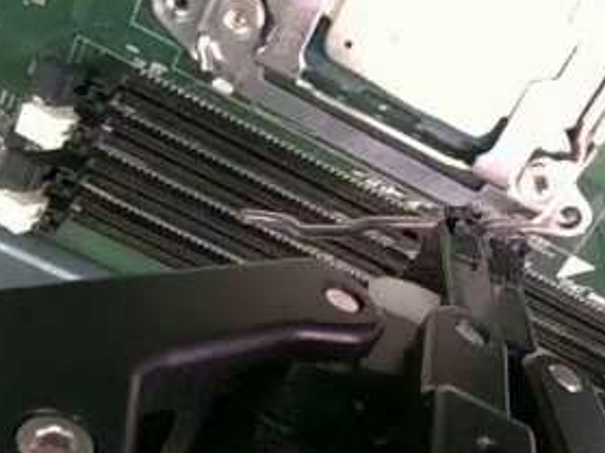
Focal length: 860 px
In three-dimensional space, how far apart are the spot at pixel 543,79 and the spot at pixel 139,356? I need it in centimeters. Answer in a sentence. From the spot at pixel 543,79 to the spot at pixel 139,356 it is 11.3 cm.
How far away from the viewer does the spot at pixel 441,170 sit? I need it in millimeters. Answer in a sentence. The spot at pixel 441,170 appears at a camera distance of 185 mm.
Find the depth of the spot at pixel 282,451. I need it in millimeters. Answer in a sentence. The depth of the spot at pixel 282,451 is 110 mm.
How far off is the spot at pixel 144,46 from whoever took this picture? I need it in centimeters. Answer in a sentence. Along the camera's viewing axis, the spot at pixel 144,46 is 18.4 cm out.
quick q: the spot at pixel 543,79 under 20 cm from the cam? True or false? true
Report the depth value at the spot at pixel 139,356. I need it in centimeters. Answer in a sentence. In this image, the depth of the spot at pixel 139,356 is roughly 8.8 cm.
